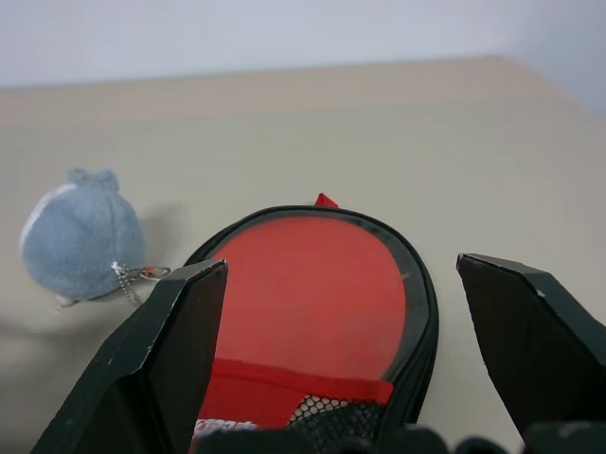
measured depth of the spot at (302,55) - 62.9 centimeters
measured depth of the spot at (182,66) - 64.9 centimeters
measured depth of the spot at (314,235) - 28.9 centimeters
